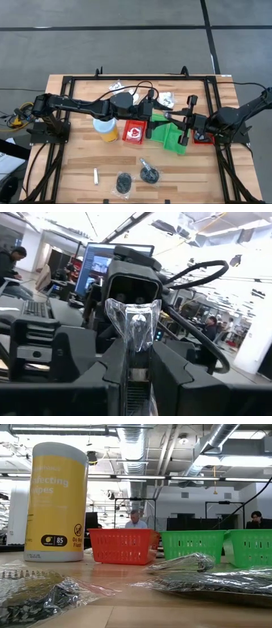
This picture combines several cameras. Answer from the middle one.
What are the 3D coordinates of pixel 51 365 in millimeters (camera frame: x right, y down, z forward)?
(-65, 40, 136)

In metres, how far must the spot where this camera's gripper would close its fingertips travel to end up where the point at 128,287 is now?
0.073

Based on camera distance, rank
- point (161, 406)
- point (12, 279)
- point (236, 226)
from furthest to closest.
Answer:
point (236, 226), point (12, 279), point (161, 406)

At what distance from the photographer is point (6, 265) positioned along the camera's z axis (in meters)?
3.058

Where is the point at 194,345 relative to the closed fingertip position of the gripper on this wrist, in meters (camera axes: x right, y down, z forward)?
(0.056, 0.012, 0.077)

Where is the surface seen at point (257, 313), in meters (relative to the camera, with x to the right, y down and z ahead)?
(3.441, -0.006, 5.536)

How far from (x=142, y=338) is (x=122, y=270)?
0.088m

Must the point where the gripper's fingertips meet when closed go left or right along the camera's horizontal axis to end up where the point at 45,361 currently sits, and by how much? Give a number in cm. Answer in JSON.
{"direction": "left", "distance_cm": 7.7}

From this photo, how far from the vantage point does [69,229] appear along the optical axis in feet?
16.965

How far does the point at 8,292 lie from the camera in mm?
2847

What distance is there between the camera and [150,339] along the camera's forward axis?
9.8 cm

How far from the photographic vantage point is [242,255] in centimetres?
514.9

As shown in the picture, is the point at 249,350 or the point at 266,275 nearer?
the point at 266,275

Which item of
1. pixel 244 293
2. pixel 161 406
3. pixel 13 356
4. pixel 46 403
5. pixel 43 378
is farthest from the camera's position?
pixel 244 293

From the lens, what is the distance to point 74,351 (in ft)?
0.429

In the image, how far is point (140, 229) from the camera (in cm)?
517.6

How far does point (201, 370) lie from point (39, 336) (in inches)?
5.09

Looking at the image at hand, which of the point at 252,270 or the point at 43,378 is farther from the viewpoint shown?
the point at 252,270

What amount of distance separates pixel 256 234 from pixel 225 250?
0.744 metres

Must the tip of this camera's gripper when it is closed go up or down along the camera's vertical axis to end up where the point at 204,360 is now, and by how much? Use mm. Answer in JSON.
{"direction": "down", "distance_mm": 29}

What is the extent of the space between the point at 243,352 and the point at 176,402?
658.0cm

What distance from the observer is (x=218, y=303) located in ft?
18.611

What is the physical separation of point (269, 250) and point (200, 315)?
224.3cm

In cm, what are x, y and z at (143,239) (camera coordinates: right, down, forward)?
(20.6, -212.2, 527.5)

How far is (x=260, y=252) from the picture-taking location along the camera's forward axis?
16.155ft

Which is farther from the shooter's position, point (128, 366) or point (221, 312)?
point (221, 312)

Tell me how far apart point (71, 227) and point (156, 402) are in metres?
5.945
